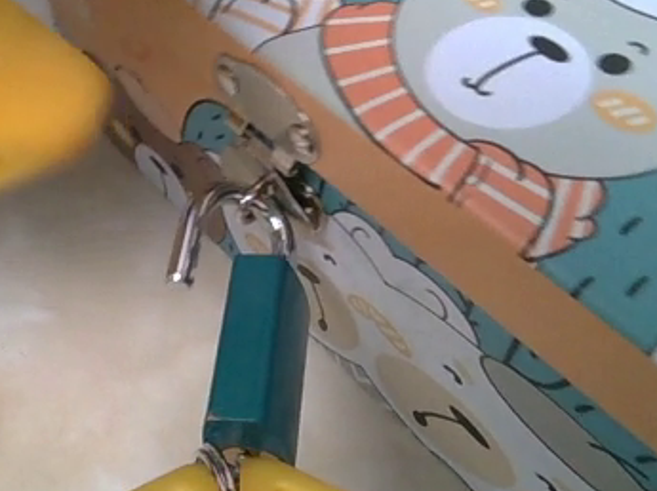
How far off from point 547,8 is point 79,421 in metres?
0.111

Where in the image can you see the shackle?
(185,244)

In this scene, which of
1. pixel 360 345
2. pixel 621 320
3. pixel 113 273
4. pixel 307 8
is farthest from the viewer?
pixel 113 273

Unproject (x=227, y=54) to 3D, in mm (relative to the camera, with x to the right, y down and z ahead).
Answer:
(-15, -28, 108)

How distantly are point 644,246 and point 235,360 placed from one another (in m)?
0.049

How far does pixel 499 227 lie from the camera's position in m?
0.089

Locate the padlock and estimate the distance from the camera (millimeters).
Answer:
(256, 339), 96 millimeters

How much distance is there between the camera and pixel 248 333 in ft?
0.318

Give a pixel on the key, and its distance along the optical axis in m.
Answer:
(218, 467), 0.086 m

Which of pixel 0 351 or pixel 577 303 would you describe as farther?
pixel 0 351

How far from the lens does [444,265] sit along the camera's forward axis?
0.100 meters

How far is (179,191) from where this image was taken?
164 millimetres

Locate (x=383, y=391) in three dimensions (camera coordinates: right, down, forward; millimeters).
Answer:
(10, 27, 145)

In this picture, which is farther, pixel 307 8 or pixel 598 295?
pixel 307 8

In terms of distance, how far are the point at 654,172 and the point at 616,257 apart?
1.3 cm

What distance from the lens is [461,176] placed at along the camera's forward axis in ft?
0.302

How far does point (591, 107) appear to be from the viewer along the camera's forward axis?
0.098 metres

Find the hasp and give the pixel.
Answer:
[267,141]

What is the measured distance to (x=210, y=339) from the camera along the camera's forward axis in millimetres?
157

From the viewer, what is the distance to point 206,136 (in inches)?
5.19

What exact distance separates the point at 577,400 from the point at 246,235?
69 millimetres
